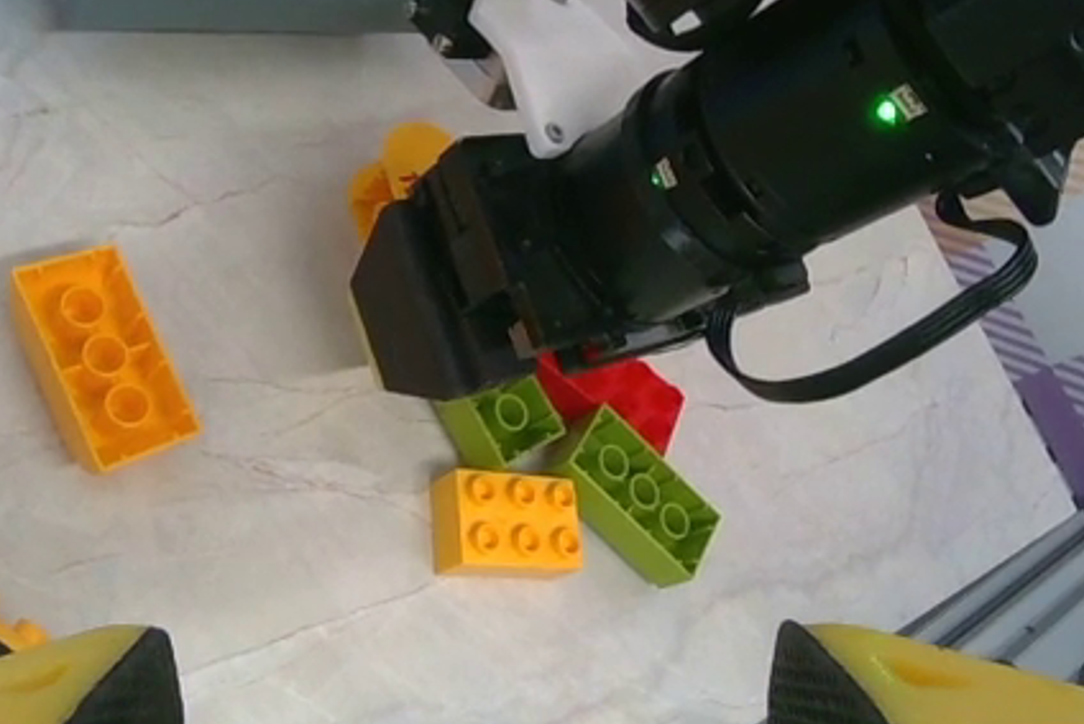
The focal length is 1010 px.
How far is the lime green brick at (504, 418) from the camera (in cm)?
36.6
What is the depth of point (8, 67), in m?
0.33
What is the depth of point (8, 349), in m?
0.29
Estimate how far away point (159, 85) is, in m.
0.36
